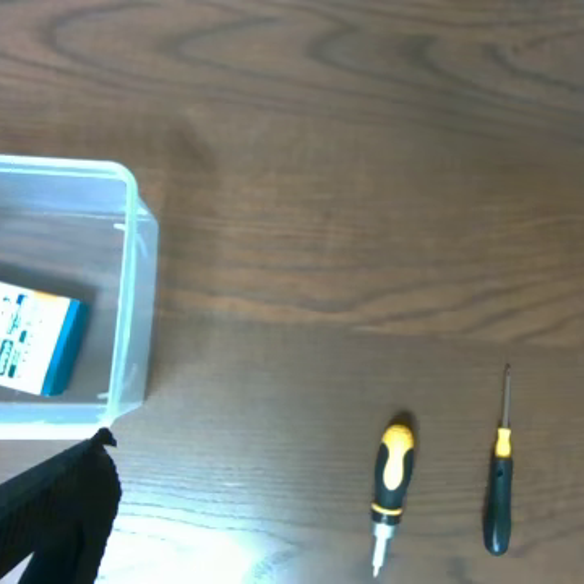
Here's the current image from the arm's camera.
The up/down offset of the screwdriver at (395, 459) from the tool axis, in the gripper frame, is 8.8 inches down.
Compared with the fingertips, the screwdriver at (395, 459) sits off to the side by 0.9 inches to the right.
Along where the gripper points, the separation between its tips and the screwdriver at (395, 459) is 9.8 inches.
